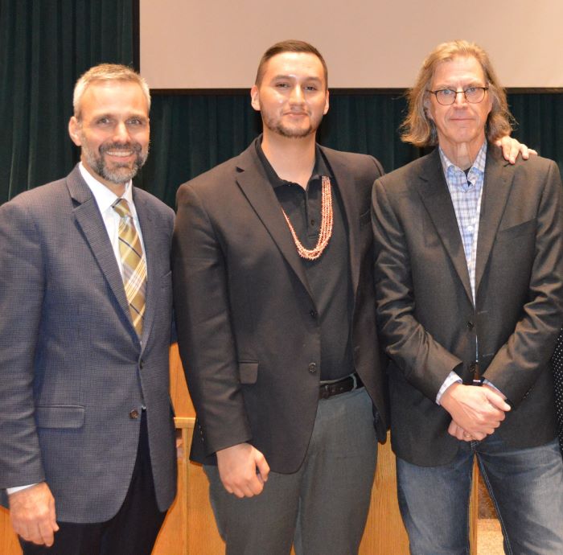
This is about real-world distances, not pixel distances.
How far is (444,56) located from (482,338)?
32.5 inches

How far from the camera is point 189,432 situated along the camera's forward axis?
8.14 ft

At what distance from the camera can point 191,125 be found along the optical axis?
5.32 m

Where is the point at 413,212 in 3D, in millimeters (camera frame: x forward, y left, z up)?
(2010, -380, 186)

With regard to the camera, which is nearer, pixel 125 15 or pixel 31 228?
pixel 31 228

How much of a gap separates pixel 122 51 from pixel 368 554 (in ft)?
13.0

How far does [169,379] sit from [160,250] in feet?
1.20

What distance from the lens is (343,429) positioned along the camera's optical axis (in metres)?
1.98

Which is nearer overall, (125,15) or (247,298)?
(247,298)

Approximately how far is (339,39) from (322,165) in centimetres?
302

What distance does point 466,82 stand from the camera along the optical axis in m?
2.01

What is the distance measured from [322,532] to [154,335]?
735 millimetres

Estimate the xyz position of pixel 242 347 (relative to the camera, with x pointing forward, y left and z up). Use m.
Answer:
(1.95, 0.11, -0.19)

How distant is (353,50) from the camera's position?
486 centimetres

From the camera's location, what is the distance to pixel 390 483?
8.04ft

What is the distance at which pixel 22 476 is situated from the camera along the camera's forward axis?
5.51 ft

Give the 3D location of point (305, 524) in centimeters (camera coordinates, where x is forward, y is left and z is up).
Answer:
(201, -7, -71)

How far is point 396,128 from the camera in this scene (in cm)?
527

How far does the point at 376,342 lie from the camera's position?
2.04 meters

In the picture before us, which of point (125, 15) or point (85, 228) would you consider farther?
point (125, 15)

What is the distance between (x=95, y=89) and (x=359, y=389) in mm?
1146
